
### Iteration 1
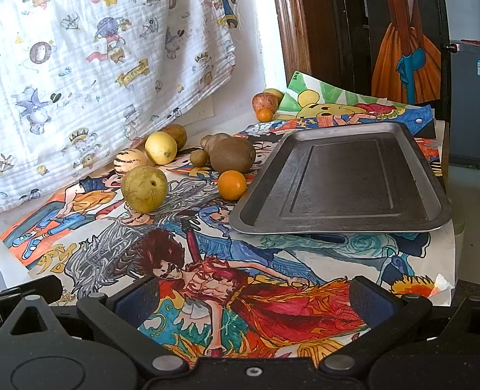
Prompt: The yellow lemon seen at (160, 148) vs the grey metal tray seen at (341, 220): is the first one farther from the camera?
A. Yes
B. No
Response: A. Yes

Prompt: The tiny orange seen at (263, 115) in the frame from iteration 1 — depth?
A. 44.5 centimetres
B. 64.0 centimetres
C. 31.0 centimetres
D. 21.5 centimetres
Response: B. 64.0 centimetres

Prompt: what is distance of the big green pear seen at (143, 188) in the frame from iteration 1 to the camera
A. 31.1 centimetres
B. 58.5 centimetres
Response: A. 31.1 centimetres


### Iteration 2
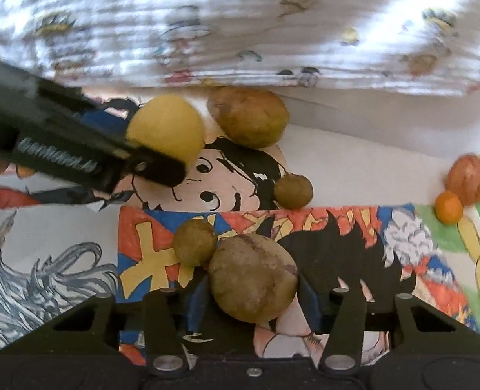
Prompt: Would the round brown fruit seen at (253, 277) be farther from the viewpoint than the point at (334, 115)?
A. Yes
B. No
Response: B. No

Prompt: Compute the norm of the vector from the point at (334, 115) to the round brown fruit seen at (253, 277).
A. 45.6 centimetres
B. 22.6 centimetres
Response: B. 22.6 centimetres

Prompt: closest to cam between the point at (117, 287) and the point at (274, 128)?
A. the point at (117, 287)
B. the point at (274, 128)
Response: A. the point at (117, 287)

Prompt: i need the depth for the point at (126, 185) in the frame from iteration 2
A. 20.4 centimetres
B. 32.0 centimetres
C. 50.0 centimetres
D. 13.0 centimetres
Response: A. 20.4 centimetres

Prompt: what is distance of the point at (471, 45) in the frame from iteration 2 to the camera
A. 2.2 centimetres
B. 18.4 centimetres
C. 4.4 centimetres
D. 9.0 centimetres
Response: B. 18.4 centimetres


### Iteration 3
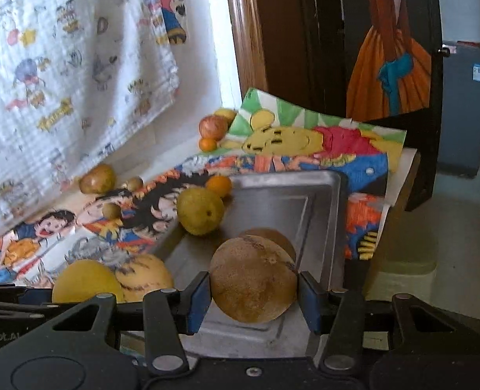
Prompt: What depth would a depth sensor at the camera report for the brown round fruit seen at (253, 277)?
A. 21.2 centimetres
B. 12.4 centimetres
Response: B. 12.4 centimetres

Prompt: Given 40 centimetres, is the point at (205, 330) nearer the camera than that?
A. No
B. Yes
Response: B. Yes

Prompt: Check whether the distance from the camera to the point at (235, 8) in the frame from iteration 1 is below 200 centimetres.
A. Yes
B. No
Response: A. Yes

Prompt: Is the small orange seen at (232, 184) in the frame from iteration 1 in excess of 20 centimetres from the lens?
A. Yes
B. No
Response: A. Yes


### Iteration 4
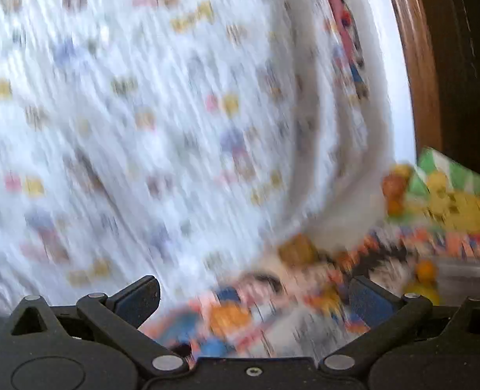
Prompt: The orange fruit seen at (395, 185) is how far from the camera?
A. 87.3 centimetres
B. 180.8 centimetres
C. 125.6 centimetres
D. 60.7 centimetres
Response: D. 60.7 centimetres

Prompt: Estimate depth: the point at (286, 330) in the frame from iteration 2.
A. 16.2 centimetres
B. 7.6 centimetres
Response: A. 16.2 centimetres


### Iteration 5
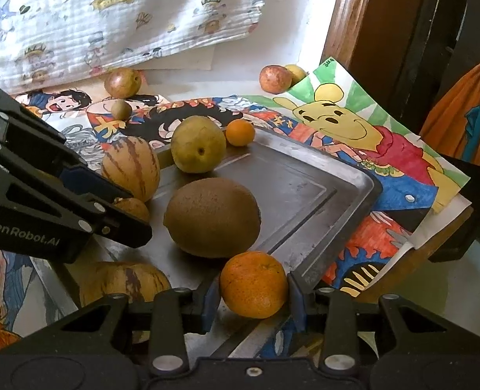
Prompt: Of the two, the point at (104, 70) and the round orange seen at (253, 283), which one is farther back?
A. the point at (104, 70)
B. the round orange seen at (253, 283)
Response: A. the point at (104, 70)

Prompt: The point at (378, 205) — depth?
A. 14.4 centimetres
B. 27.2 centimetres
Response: B. 27.2 centimetres


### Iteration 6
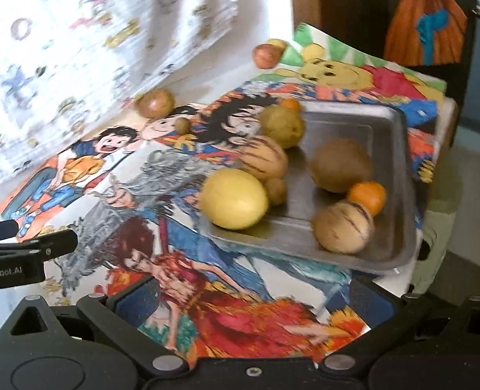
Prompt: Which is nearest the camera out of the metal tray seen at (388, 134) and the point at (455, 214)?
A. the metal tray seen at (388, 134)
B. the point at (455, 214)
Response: A. the metal tray seen at (388, 134)

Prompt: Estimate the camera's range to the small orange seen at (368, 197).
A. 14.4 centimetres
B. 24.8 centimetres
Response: B. 24.8 centimetres

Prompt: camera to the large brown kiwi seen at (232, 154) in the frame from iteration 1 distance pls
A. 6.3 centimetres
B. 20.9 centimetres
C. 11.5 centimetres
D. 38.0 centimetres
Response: D. 38.0 centimetres

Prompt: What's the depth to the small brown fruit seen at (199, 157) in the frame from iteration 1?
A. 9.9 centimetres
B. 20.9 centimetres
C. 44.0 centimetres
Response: C. 44.0 centimetres

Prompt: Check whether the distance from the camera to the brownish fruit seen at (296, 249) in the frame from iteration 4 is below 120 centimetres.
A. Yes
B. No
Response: A. Yes

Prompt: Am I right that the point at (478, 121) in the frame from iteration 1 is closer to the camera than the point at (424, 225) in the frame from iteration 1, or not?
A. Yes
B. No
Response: B. No

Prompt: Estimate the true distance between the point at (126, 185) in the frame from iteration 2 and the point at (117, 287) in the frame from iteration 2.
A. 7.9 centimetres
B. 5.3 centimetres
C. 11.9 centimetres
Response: A. 7.9 centimetres

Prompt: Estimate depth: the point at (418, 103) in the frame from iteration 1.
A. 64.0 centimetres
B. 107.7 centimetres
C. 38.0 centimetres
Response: B. 107.7 centimetres

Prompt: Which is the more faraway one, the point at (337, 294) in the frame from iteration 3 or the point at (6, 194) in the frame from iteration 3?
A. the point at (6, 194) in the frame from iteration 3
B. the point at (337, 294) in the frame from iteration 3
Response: A. the point at (6, 194) in the frame from iteration 3

